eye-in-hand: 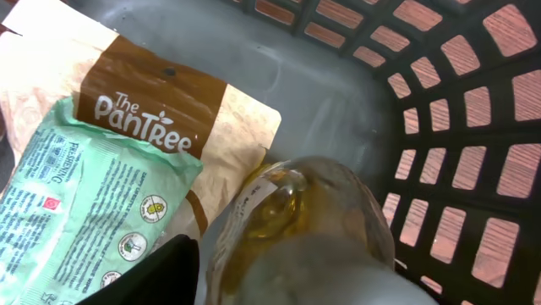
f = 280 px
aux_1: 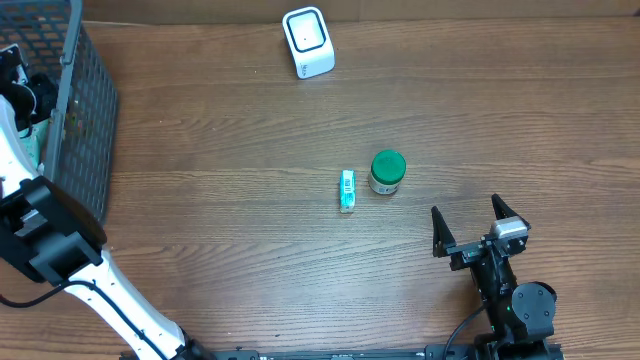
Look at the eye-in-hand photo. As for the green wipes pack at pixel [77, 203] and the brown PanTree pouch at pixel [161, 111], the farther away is the brown PanTree pouch.
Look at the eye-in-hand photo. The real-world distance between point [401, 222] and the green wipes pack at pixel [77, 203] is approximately 17.2 centimetres.
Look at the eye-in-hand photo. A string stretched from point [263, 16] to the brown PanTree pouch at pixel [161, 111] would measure 9.0 centimetres.
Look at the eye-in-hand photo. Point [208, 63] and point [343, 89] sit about 9.8 centimetres from each other.
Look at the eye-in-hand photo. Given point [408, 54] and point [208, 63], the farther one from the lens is point [208, 63].
